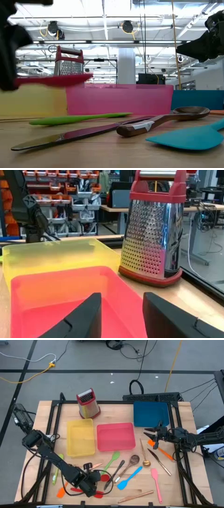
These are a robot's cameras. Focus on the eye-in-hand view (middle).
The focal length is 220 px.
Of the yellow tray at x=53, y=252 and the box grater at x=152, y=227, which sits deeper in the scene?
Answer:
the yellow tray
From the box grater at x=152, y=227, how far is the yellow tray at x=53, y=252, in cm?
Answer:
about 29.0 centimetres
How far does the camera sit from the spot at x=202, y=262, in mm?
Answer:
about 3105 millimetres
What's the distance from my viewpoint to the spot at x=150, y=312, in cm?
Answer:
about 9.2 centimetres
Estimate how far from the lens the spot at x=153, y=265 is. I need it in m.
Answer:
about 0.505 metres
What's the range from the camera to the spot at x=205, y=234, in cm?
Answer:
about 452.0 centimetres
